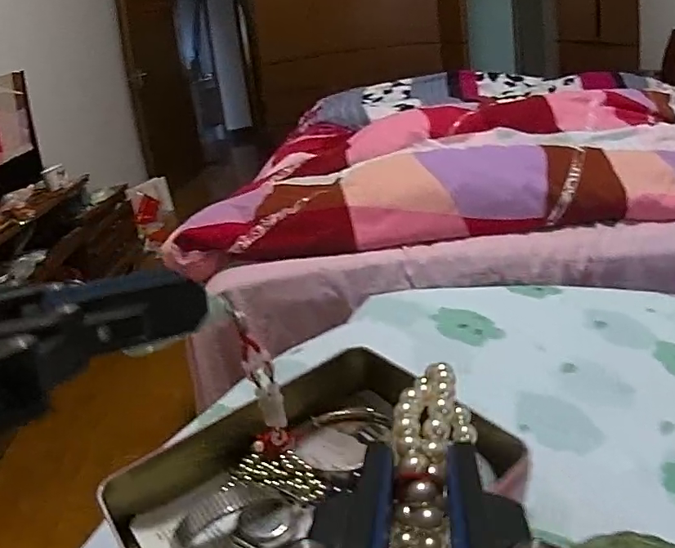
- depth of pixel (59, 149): 229 centimetres.
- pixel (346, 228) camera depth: 92 centimetres.
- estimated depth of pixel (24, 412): 10 centimetres.
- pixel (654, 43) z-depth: 261 centimetres.
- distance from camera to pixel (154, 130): 331 centimetres.
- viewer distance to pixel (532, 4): 307 centimetres.
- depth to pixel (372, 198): 94 centimetres.
